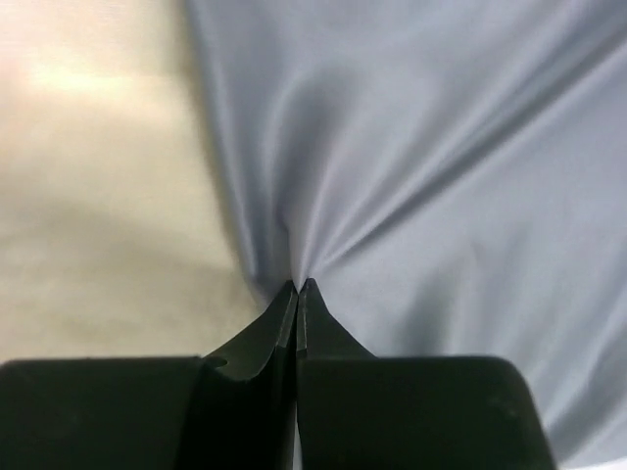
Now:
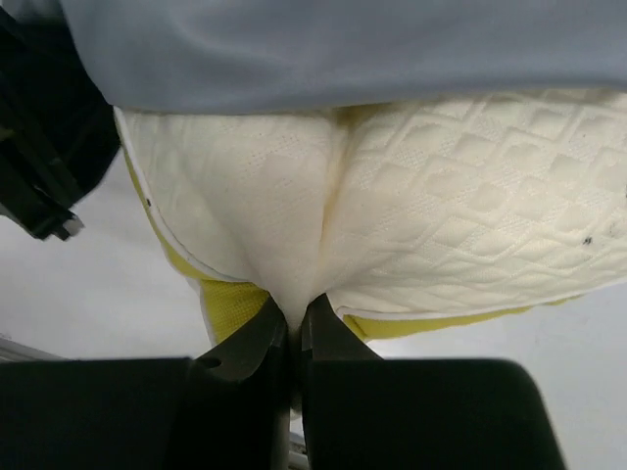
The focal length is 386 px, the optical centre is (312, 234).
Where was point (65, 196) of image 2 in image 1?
moved
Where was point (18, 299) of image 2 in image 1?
out of view
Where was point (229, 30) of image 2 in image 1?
out of view
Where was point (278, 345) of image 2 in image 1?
on the gripper
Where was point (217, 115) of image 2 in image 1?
out of view
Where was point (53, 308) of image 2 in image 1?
out of view
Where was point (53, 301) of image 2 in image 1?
out of view
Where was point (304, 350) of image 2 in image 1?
on the gripper
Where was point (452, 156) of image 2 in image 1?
out of view
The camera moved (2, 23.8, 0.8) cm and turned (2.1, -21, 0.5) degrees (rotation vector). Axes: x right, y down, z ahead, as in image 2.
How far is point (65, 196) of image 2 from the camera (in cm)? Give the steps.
Same point in image 1: it moved, so can't triangulate
Estimated depth ≈ 15.3 cm
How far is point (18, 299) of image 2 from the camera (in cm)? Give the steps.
Same point in image 1: out of view, so can't triangulate
Estimated depth ≈ 28.3 cm
